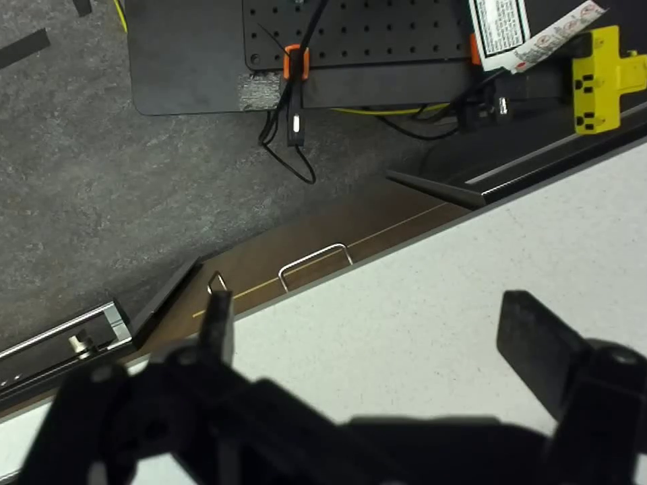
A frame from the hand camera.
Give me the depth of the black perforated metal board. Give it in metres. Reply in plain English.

It's 0.567 m away.

